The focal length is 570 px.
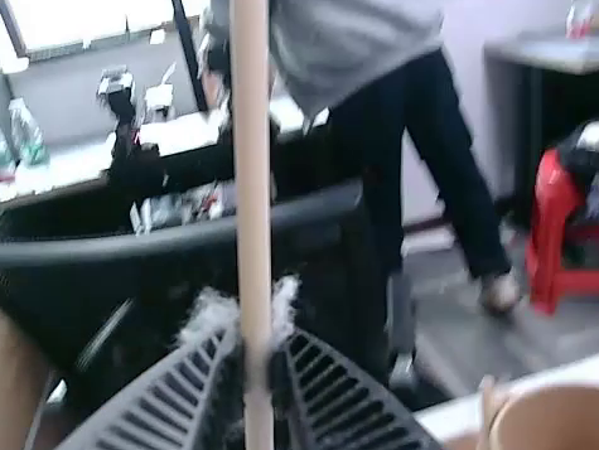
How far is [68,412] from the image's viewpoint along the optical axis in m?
0.801

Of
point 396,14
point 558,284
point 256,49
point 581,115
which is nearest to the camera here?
point 256,49

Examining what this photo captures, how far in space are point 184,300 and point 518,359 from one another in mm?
1156

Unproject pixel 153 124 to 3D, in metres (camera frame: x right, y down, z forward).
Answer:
(-0.382, -0.263, 1.477)

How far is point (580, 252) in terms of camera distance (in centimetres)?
179.3

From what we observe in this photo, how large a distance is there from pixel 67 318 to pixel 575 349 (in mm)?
1351

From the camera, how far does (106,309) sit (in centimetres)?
71.6

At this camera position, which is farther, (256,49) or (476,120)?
(476,120)

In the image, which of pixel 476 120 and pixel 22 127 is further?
pixel 476 120

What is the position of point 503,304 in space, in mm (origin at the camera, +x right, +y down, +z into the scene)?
(613, 239, 1734)

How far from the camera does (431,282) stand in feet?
6.533

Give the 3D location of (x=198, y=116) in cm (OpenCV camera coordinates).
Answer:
(-26.4, -28.4, 148.4)

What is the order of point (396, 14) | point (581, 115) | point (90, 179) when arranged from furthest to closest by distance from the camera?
point (581, 115), point (90, 179), point (396, 14)

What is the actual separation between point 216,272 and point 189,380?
59.0 cm

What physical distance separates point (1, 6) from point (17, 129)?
510 millimetres

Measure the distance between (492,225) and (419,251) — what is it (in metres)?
0.604

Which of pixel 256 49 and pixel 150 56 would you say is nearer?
pixel 256 49

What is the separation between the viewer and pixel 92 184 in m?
1.377

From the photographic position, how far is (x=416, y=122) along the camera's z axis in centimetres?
143.5

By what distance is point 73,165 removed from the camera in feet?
4.958

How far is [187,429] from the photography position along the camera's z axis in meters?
0.094

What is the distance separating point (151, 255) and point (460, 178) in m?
1.071

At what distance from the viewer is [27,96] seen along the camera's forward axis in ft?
6.047
